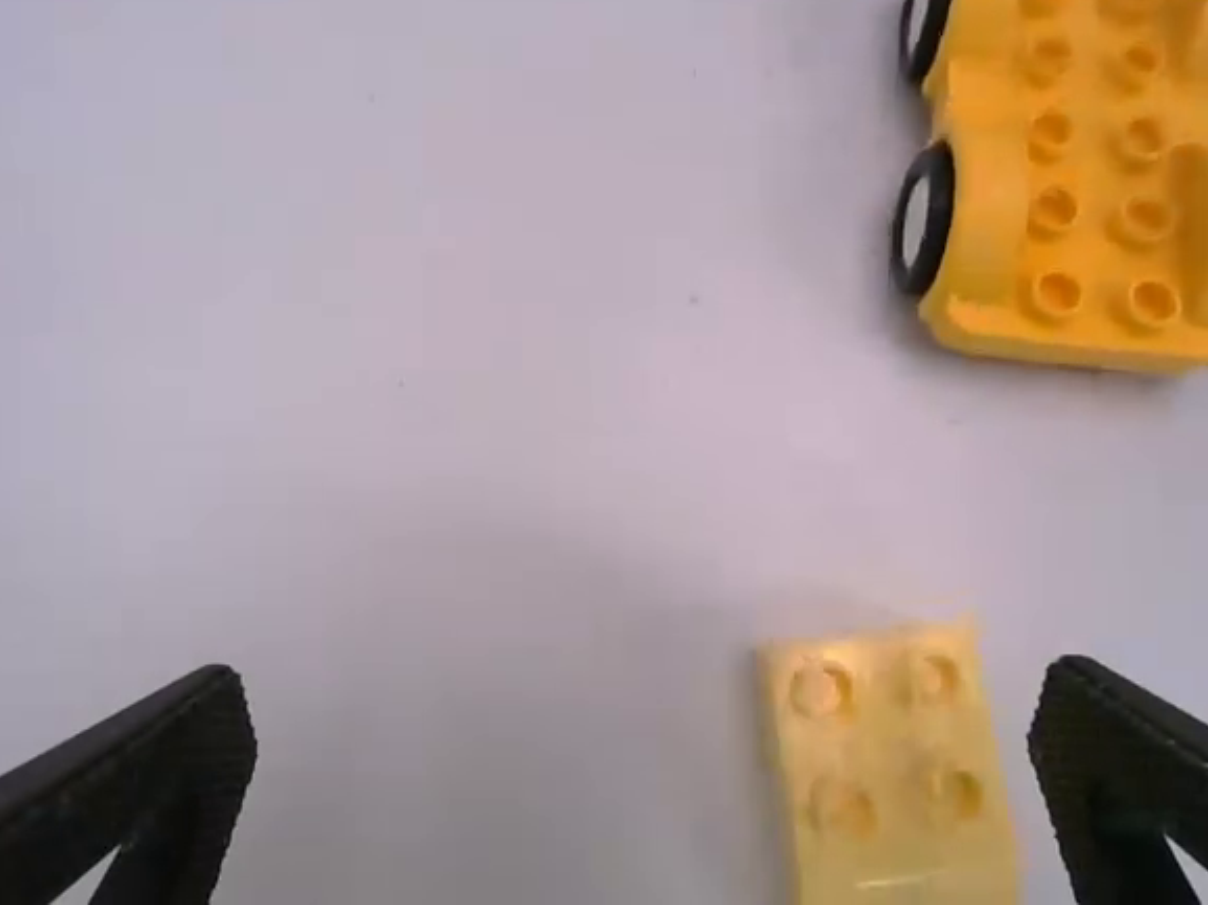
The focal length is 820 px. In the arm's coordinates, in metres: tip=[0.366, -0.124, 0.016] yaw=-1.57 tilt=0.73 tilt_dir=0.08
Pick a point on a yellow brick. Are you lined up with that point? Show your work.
Yellow brick: pixel (891, 759)
Where the gripper would land if lowered vertically: (666, 683)
Offset right in the image ≈ 0.034 m
Offset up in the image ≈ -0.010 m
Image right, in the arm's axes = (cos(yaw), sin(yaw)) = (cos(-1.57), sin(-1.57)) = (0.001, -1.000)
Image up, in the arm's axes = (-sin(yaw), cos(yaw)) = (1.000, 0.001)
Move = offset right · image right + offset up · image up = 0.034 · (0.001, -1.000) + (-0.010) · (1.000, 0.001) = (-0.010, -0.034) m
New position = tip + move = (0.366, -0.124) + (-0.010, -0.034) = (0.356, -0.158) m
Distance to move = √((-0.010)² + (-0.034)²) = 0.035 m
Lined up (within 0.02 m)? 0.035 ≥ 0.02, so no
